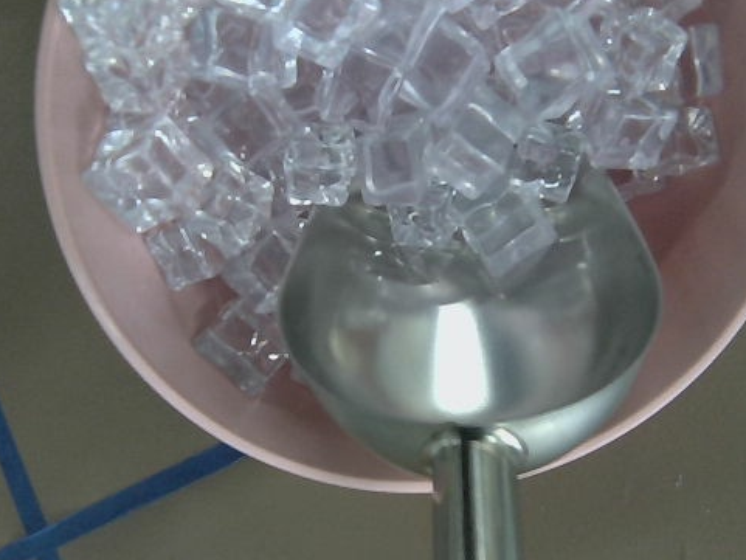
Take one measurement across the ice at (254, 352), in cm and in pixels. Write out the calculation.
True size ≈ 2.5 cm
Opposite edges: (217, 319), (276, 371)
Size in the image = √((276 - 217)² + (371 - 319)²) = 79 px
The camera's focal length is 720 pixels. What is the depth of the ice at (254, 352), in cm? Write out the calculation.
Distance from the camera = focal length × true size / size in the image = 720 × 2.5 / 79 = 22.8 cm
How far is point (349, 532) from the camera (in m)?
0.285
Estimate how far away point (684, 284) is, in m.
0.223
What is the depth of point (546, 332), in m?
0.157
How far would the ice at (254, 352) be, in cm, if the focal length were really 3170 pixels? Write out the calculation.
Distance from the camera = focal length × true size / size in the image = 3170 × 2.5 / 79 = 100.3 cm
